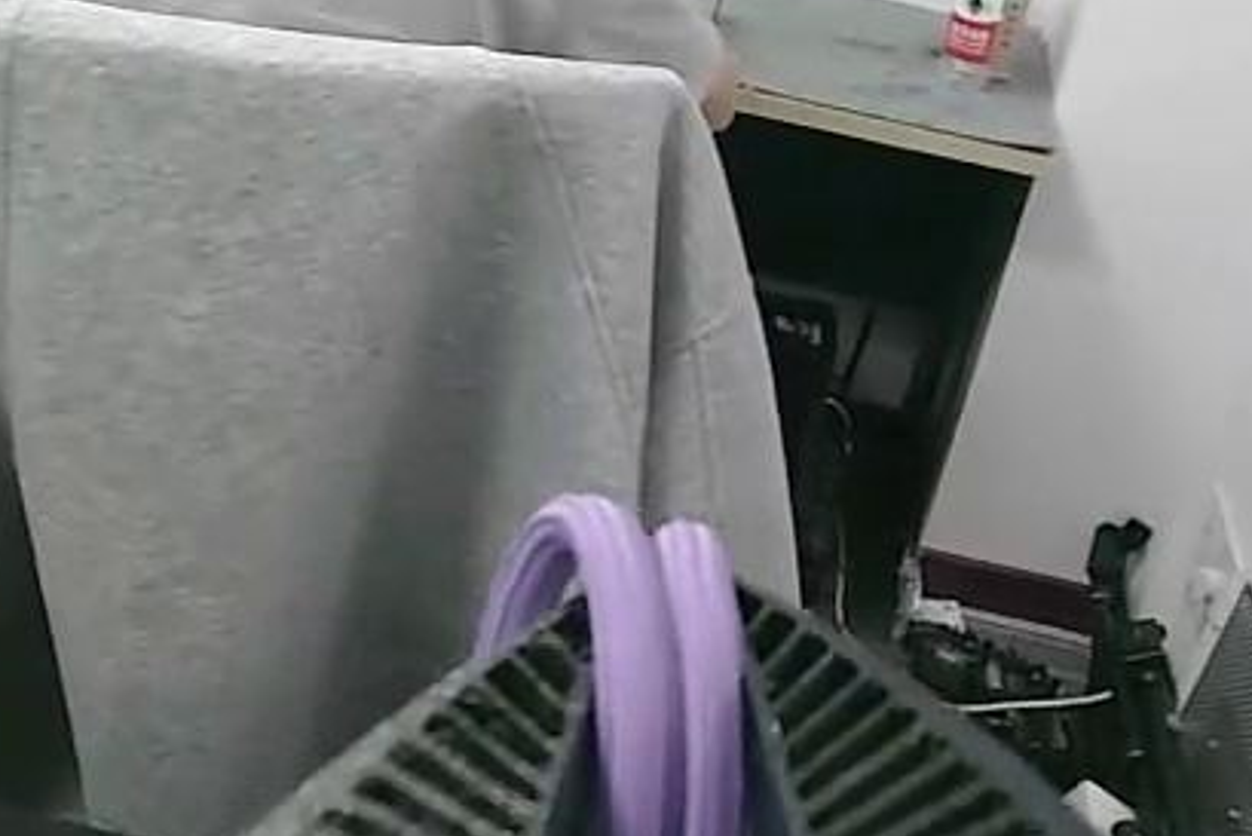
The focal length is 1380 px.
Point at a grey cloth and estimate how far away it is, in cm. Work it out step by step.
Location: (344, 301)
Edge pixels: (7, 405), (702, 124)
Apparent span = √((702 − 7)² + (405 − 124)²) = 750 px
Actual span ≈ 31.3 cm
Distance = focal length × actual span ÷ apparent span = 1380 × 31.3 ÷ 750 = 57.6 cm
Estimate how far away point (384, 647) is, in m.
0.69
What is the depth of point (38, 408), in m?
0.56
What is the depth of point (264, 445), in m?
0.60
